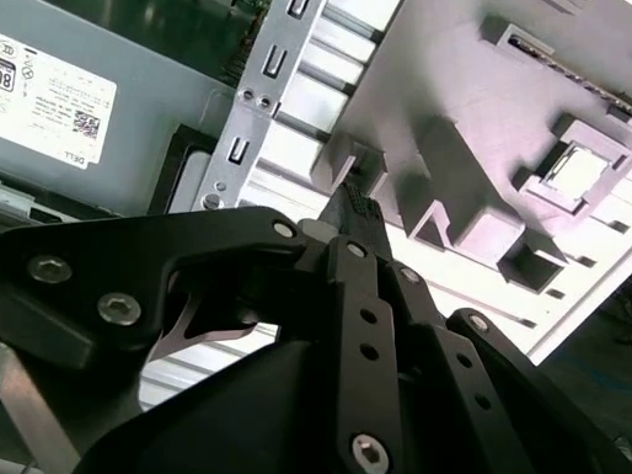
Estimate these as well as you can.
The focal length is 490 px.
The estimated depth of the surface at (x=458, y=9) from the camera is 0.32 meters.
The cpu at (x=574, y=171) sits 0.36 meters from the camera.
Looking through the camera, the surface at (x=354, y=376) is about 0.08 meters away.
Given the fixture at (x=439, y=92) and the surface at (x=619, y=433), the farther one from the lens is the surface at (x=619, y=433).
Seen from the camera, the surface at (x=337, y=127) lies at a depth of 0.36 meters.
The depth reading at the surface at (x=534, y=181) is 0.37 meters.
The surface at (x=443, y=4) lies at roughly 0.31 meters from the camera.
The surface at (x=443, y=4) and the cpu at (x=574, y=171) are 0.16 meters apart.
